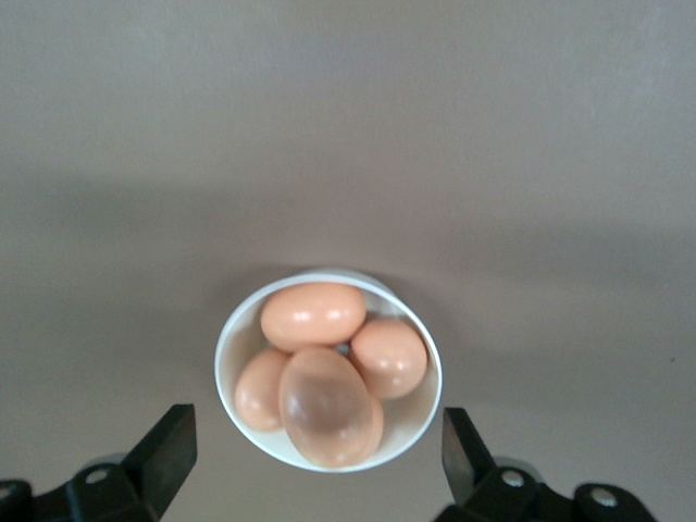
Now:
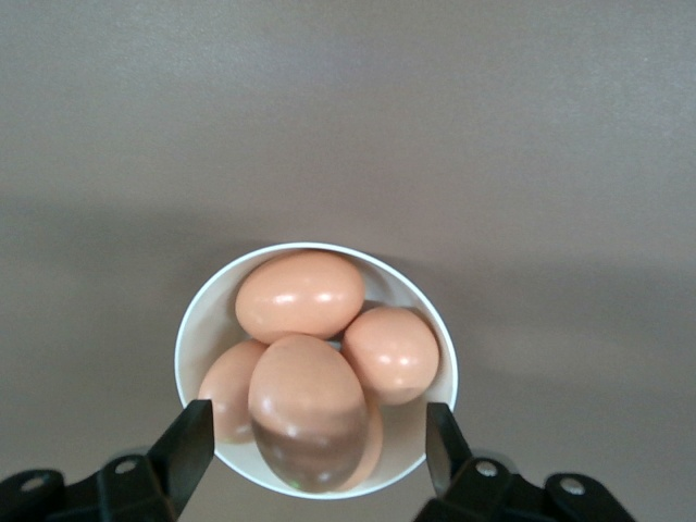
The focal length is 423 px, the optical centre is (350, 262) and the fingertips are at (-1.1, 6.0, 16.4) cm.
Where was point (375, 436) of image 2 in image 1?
[378, 422]
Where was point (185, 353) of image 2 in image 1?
[222, 362]
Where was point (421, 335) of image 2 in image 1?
[413, 344]
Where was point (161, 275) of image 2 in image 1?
[194, 294]
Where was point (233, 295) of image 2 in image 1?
[258, 312]
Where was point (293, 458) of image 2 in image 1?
[316, 444]
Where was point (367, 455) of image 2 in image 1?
[372, 437]
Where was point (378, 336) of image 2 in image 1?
[379, 346]
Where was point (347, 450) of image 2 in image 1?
[358, 436]
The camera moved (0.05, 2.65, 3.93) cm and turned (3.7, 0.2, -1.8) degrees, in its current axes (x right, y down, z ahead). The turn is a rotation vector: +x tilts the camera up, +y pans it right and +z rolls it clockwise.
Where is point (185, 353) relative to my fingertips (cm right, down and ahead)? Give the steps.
Same point in image 1: (222, 362)
Lens distortion: small
Corrected for the turn = (222, 362) rotated by (-3.7, -0.2, 1.8) degrees = (215, 387)
Shift in y = 387 − 353 = 34 px
Pixels from centre = 387 − 262 = 125 px
Depth = (focal length × move down − pixels from centre × move ahead) ÷ shift = (423 × 2.65 − 125 × 3.93) ÷ 34 = (1120.95 − 491.25) ÷ 34 = 629.7 ÷ 34 = 18.5 cm
Right of the camera = (x − centre x) × depth ÷ focal length = (185 − 350) × 18.5 ÷ 423 = -7.2 cm
Down from the camera = (y − centre y) × depth ÷ focal length = (353 − 262) × 18.5 ÷ 423 = 4.0 cm
Offset = (right, down, depth) − fingertips = (-7.2, 4.0, 18.5) − (-1.1, 6.0, 16.4) = (-6.1, -2.0, 2.1) cm
Between the fingers? no
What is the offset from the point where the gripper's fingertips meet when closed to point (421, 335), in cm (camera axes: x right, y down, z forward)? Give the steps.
Same point in image 1: (413, 344)
Lens distortion: small
Corrected for the turn = (413, 344) rotated by (-3.7, -0.2, 1.8) degrees = (409, 375)
Shift in y = 375 − 335 = 40 px
Pixels from centre = 375 − 262 = 113 px
Depth = (focal length × move down − pixels from centre × move ahead) ÷ shift = (423 × 2.65 − 113 × 3.93) ÷ 40 = (1120.95 − 444.09) ÷ 40 = 676.86 ÷ 40 = 16.9 cm
Right of the camera = (x − centre x) × depth ÷ focal length = (421 − 350) × 16.9 ÷ 423 = 2.8 cm
Down from the camera = (y − centre y) × depth ÷ focal length = (335 − 262) × 16.9 ÷ 423 = 2.9 cm
Offset = (right, down, depth) − fingertips = (2.8, 2.9, 16.9) − (-1.1, 6.0, 16.4) = (3.9, -3.1, 0.5) cm
Between the fingers? no
